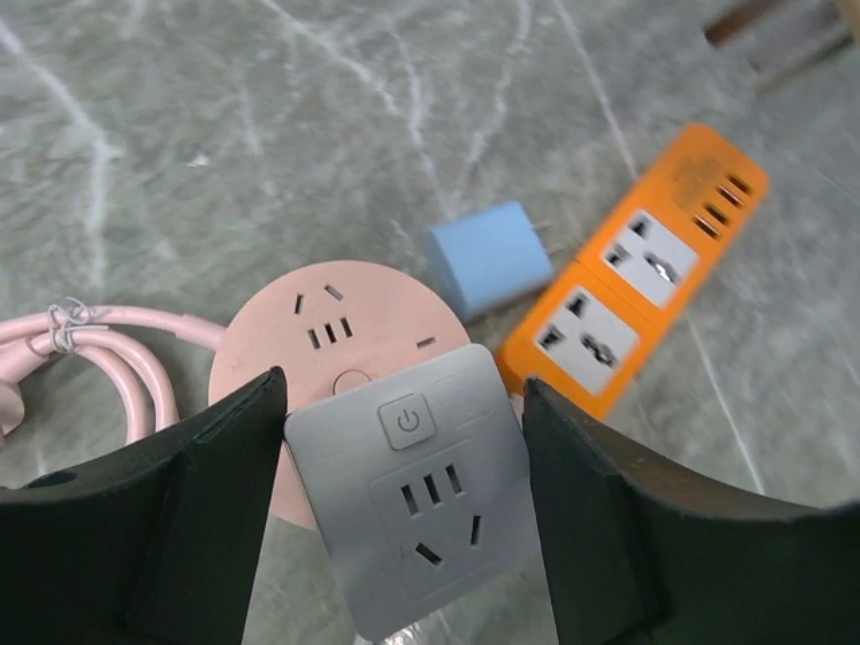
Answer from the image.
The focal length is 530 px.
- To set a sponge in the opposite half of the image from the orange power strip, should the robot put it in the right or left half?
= left
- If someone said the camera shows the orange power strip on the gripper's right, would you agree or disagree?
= agree
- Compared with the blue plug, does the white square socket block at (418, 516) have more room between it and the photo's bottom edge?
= no
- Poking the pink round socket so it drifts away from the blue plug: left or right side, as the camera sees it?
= right
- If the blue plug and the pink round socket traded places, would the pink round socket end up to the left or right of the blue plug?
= right
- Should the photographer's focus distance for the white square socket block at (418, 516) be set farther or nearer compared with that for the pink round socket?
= nearer
